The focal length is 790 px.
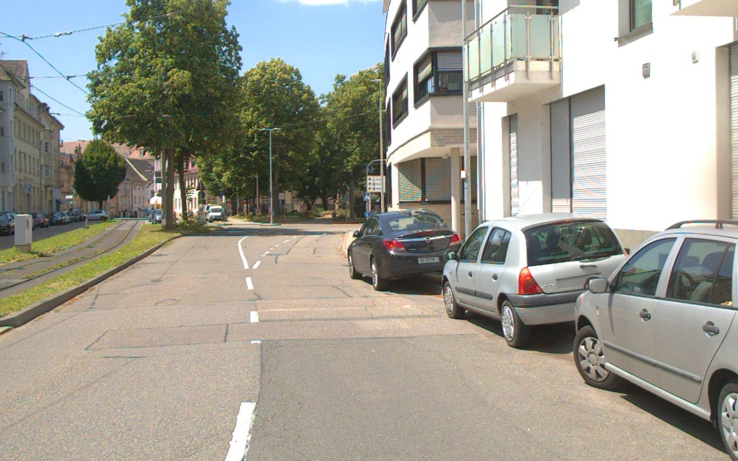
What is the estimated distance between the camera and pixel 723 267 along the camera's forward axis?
5473 mm

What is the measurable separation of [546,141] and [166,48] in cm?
3928

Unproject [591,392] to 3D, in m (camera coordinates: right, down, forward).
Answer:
(2.00, 1.39, 7.08)

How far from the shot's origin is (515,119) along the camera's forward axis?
1841cm

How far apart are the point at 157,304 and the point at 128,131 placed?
37540 millimetres

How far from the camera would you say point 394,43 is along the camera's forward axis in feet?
120

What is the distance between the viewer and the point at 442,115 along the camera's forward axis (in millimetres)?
25777

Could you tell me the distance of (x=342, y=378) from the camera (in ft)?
24.7

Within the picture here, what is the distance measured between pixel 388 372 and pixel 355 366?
0.46m

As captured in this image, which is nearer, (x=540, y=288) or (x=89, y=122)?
(x=540, y=288)

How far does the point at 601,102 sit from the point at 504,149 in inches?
187

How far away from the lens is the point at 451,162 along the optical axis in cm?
2647

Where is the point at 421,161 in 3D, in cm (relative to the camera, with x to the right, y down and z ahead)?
(216, -269, 3220)

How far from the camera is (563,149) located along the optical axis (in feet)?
51.6

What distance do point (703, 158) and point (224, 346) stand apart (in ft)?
22.3

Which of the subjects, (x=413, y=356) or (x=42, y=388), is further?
(x=413, y=356)

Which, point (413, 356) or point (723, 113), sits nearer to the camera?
point (413, 356)

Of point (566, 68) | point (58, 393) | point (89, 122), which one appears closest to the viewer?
point (58, 393)

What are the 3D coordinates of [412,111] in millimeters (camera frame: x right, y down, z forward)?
(1640, -4264, 29568)

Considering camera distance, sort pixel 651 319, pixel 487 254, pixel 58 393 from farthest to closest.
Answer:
pixel 487 254 > pixel 58 393 > pixel 651 319

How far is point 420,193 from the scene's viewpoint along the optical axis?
3240 centimetres

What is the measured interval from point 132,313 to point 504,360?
22.4 feet

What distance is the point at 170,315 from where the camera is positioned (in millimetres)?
12575
